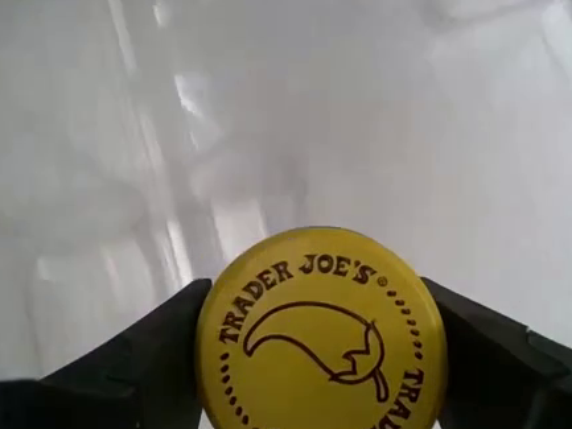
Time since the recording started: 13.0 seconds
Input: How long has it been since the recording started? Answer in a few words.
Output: 13.0 seconds
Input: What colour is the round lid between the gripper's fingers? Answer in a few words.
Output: Yellow
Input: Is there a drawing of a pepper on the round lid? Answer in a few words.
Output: Yes, there is.
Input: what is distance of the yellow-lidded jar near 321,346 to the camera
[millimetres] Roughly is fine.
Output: ~85 mm
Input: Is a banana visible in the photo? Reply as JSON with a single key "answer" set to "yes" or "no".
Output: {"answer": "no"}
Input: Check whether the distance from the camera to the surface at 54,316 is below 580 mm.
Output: yes
